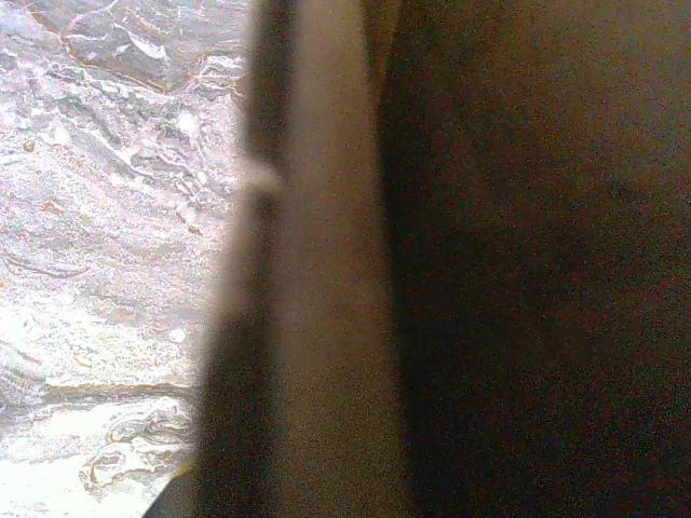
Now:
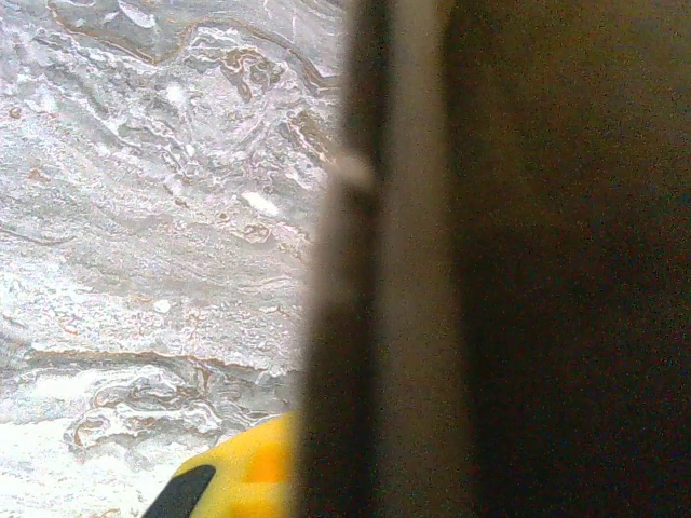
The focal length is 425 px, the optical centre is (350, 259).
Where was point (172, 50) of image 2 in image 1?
[182, 79]
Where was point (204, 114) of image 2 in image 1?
[215, 142]
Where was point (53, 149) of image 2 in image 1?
[66, 181]
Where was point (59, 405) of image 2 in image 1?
[75, 441]
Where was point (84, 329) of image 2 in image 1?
[99, 362]
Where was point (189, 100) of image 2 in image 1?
[200, 128]
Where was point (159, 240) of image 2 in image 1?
[173, 268]
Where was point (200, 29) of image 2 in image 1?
[209, 58]
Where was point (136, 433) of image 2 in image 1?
[153, 468]
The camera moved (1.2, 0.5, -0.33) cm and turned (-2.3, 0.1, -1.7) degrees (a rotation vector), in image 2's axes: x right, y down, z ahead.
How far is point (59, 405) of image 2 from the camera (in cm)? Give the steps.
Same point in image 1: (75, 441)
Lens distortion: small
With the camera's turn undone = (75, 441) rotated by (2.3, -0.1, 1.7) degrees = (73, 413)
Shift in x = 73 - 59 = 14 px
Pixels from centre = 73 - 350 = -277 px
Depth = (focal length * move right - pixels from centre * move ahead) / shift = (425 * 1.2 - (-277) * (-0.33)) / 14 = (510 - 91.41) / 14 = 418.59 / 14 = 29.9 cm
